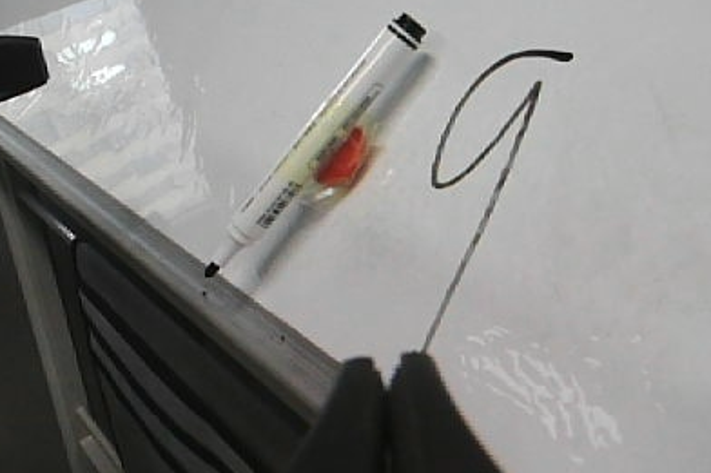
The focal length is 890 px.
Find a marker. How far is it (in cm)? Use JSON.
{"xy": [390, 53], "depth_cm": 36.3}
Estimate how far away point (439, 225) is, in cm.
32.8
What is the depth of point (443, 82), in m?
0.356
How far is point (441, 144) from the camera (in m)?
0.343
